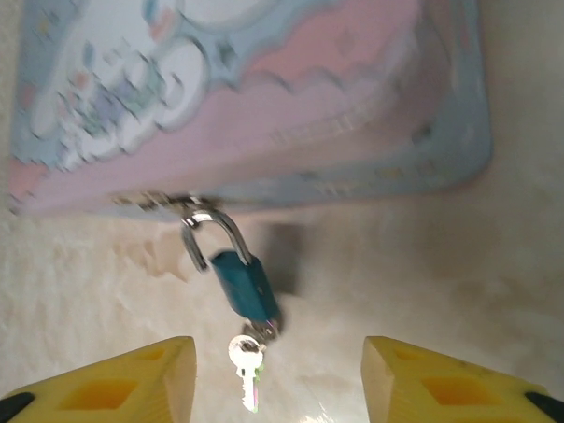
Estimate depth: the hasp at (156, 201). Use cm.
10.9 cm

How far does the camera sit from the padlock at (246, 287)? Use cm.
13.2 cm

How much farther from the camera is the key at (248, 369) than the table at (464, 268)? Use cm.
4.7 cm

Identify whichever of pixel (390, 65) and pixel (28, 48) lies farther from the camera.
pixel (28, 48)

What's the depth of pixel (378, 69) in this frame? Use cm.
5.2 cm

How far back from the lens is pixel (2, 194)? Use cm.
40.3 cm

How far apart are the hasp at (156, 201) and the key at (248, 369) in real space, point to point? Use cm.
8.9 cm

